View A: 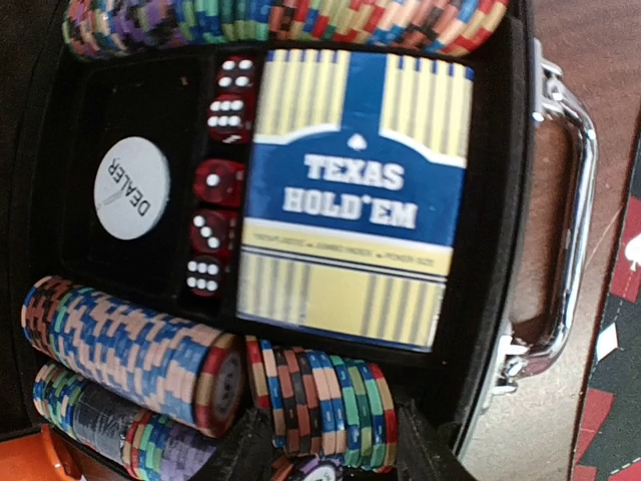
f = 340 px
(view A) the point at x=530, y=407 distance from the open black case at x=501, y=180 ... 4.1 inches
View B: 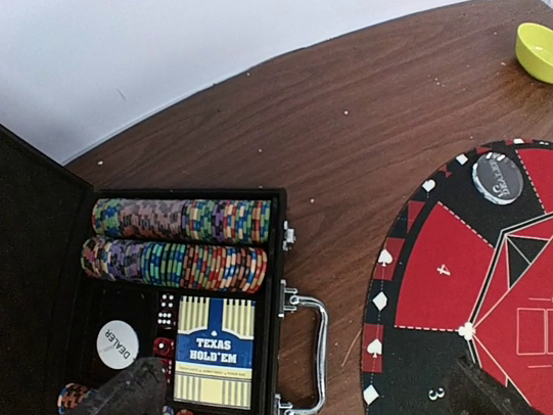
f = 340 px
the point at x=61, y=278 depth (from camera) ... 11.3 inches
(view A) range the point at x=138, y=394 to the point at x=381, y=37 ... 5.7 inches
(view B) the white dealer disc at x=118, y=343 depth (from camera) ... 11.3 inches
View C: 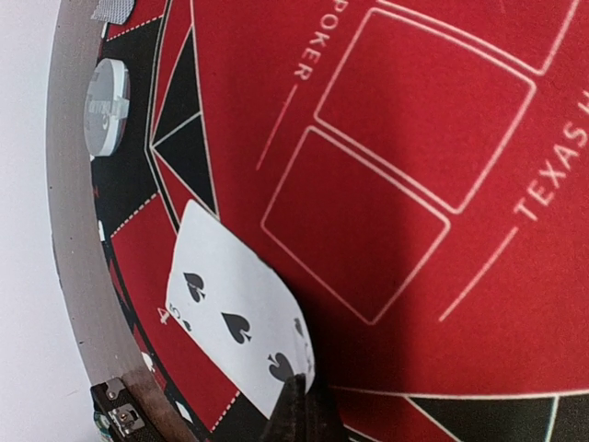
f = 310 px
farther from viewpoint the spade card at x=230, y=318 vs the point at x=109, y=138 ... the point at x=109, y=138
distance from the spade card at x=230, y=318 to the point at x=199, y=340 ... 1.2 inches
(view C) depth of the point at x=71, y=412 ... 13.0 inches
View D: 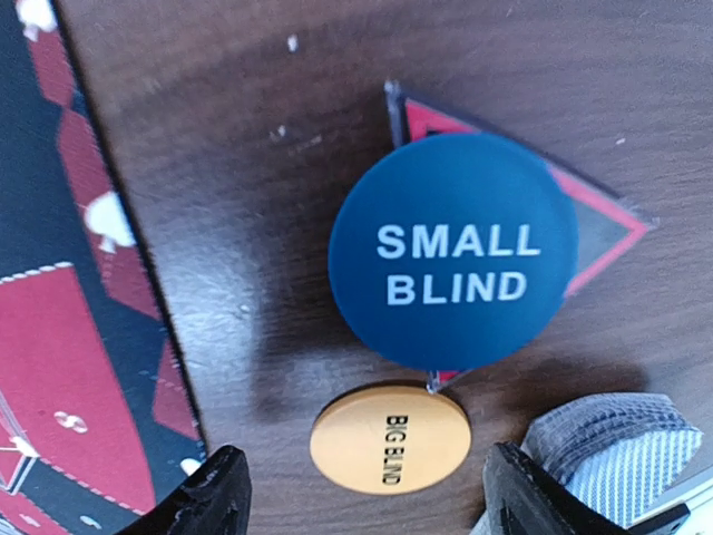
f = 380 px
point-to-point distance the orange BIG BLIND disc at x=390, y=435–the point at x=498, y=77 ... 3.8 inches
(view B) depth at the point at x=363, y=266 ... 12.1 inches
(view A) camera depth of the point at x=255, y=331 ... 4.3 inches
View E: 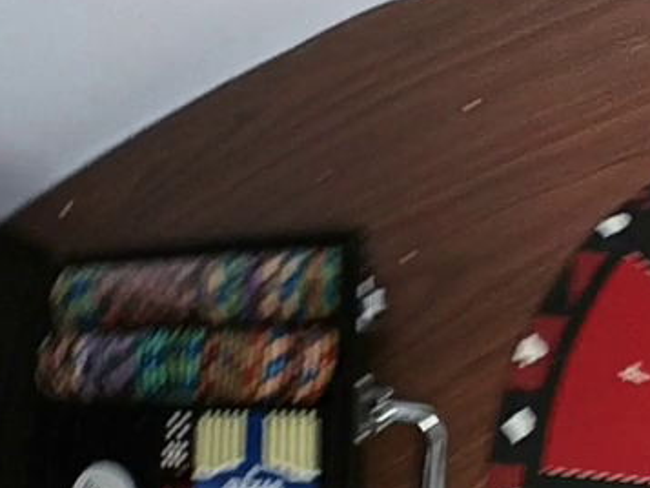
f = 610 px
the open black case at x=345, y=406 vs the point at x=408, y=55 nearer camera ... the open black case at x=345, y=406
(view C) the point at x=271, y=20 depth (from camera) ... 3.3 inches
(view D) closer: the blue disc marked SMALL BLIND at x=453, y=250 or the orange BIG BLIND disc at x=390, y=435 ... the blue disc marked SMALL BLIND
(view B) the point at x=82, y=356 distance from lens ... 10.8 inches
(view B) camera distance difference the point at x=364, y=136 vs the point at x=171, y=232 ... 2.7 inches
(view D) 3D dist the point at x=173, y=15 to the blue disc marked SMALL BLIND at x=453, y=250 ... 2.9 inches
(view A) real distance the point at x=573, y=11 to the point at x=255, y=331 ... 7.8 inches
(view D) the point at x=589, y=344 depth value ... 3.7 inches
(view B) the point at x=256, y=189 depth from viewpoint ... 12.3 inches
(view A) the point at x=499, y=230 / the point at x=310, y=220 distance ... 2.2 inches
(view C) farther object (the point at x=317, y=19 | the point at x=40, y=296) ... the point at x=40, y=296
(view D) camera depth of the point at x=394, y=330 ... 2.9 inches
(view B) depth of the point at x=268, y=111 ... 15.7 inches
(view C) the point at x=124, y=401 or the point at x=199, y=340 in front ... the point at x=199, y=340
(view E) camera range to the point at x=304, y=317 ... 12.5 inches
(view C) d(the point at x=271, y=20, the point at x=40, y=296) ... 18.2 inches
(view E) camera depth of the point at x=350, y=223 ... 15.0 inches
